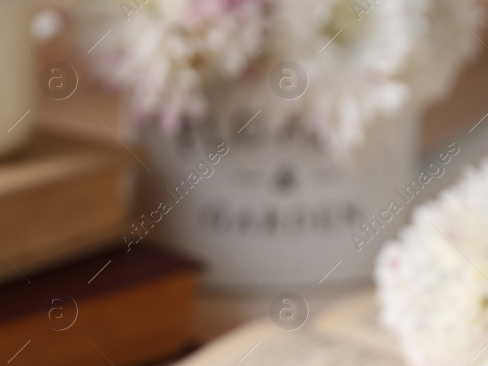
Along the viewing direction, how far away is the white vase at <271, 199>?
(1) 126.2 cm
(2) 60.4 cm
(2)
